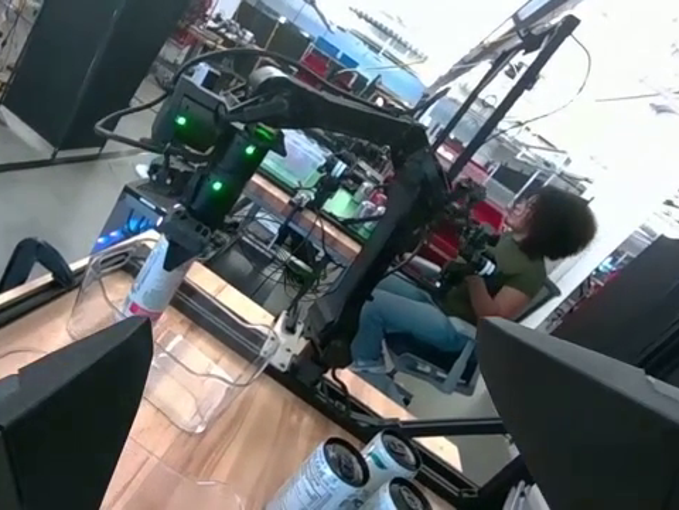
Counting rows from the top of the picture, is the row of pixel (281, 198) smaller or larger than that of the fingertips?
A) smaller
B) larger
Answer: A
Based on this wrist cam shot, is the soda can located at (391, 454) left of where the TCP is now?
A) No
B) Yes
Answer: A
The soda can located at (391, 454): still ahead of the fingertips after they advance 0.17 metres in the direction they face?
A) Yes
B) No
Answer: A
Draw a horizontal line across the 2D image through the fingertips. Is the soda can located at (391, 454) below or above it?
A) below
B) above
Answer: A
